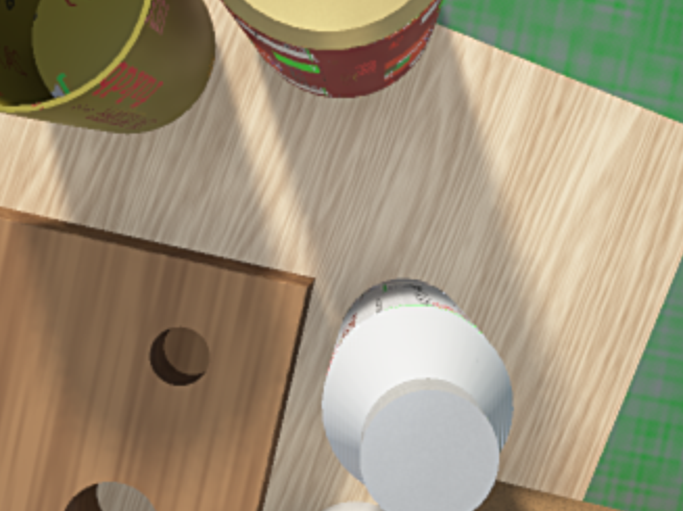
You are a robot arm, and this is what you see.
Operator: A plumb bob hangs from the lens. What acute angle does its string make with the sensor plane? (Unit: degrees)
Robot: 86 deg
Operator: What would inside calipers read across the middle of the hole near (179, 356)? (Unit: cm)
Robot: 2.1 cm
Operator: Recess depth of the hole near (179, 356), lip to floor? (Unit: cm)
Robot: 2.1 cm
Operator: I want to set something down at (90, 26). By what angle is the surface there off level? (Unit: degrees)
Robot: 0 deg
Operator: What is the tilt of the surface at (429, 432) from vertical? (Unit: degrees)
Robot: 90 deg
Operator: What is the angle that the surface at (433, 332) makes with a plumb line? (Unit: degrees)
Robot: 22 deg
